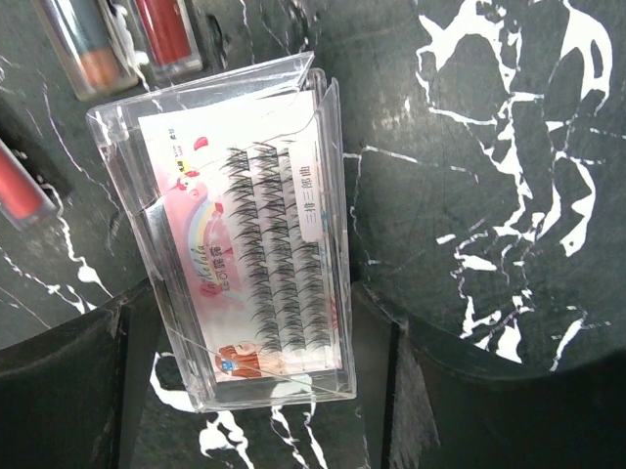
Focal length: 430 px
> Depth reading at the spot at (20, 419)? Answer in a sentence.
The spot at (20, 419) is at a depth of 5.9 cm.
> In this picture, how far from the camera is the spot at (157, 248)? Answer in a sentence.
The estimated depth of the spot at (157, 248) from the camera is 13.3 cm.
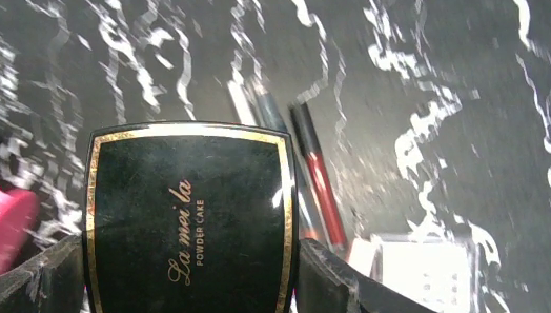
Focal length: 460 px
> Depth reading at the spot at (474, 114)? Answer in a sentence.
The spot at (474, 114) is at a depth of 33.0 cm.
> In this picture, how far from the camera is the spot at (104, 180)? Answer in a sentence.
The estimated depth of the spot at (104, 180) from the camera is 12.9 cm.
